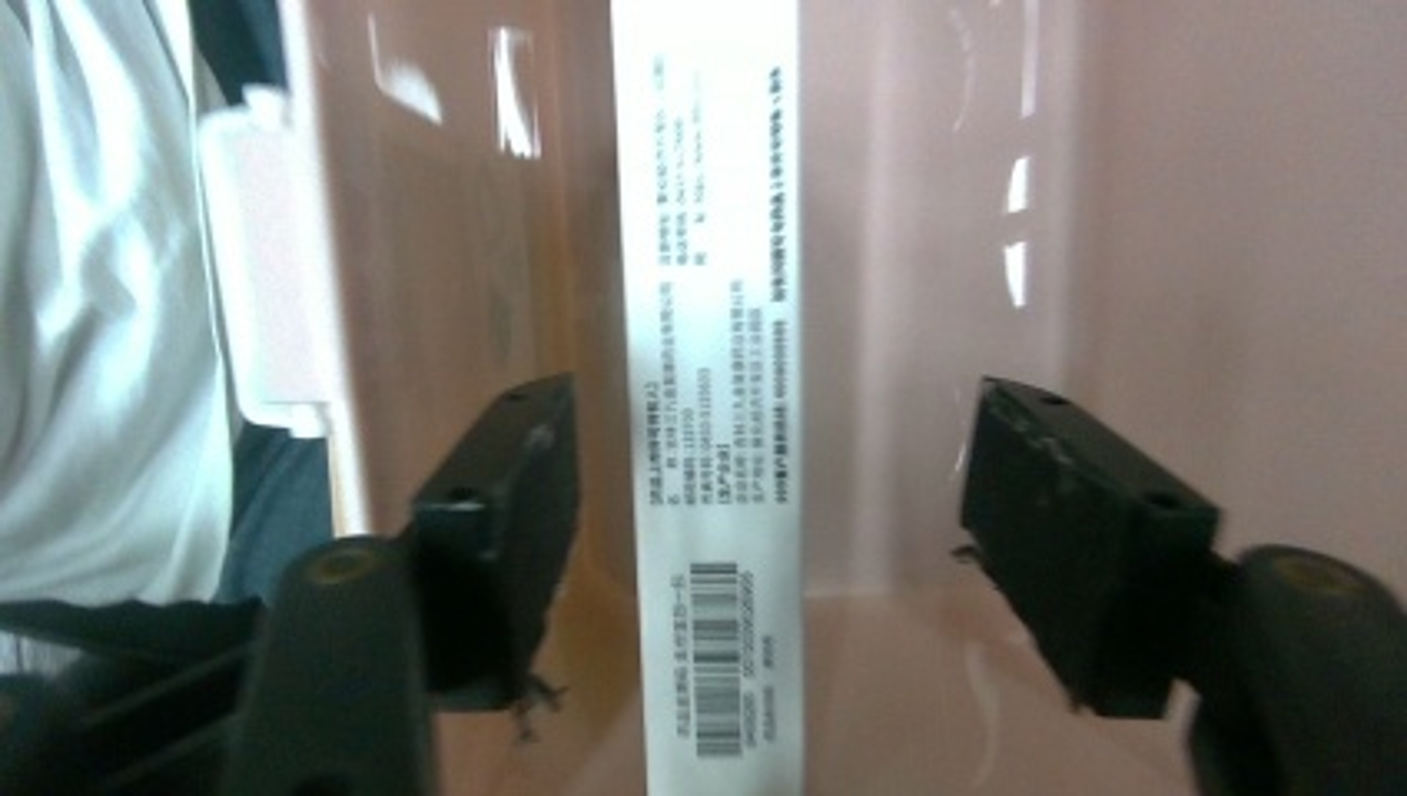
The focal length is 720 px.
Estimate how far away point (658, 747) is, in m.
0.13
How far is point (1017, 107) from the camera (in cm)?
19.3
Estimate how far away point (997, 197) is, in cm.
19.8
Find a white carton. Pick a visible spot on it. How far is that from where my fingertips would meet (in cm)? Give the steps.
Where the fingertips would meet: pixel (758, 453), depth ≈ 11.2 cm
White carton: pixel (708, 333), depth ≈ 11.4 cm
Ahead = object depth − fingertip depth = 11.4 − 11.2 = 0.2 cm
Right of the fingertips ≈ -0.8 cm
Down from the fingertips ≈ -1.9 cm
Straight-line distance = √(ahead² + right² + down²) = √(0.2² + (-0.8)² + (-1.9)²) = 2.1 cm
